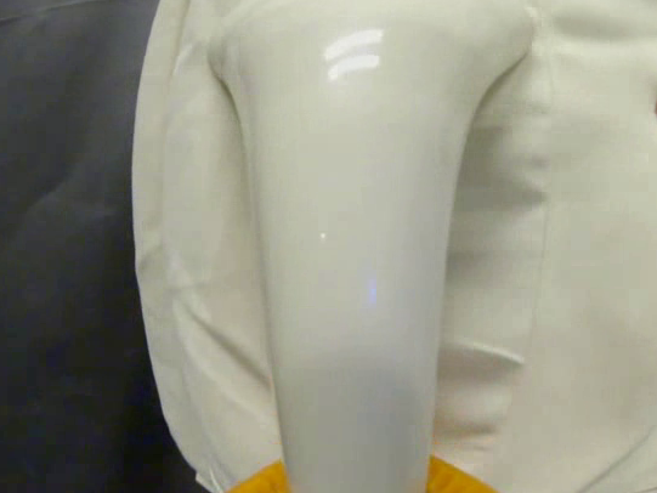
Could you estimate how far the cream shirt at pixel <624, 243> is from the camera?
113 mm
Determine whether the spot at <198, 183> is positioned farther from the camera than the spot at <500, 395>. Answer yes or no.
Yes
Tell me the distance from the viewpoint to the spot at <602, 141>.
113 mm
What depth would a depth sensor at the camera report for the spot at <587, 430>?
122 mm
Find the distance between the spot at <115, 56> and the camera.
294 mm
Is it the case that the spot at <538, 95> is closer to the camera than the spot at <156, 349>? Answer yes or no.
Yes
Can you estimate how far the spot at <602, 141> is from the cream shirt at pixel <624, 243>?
43 mm
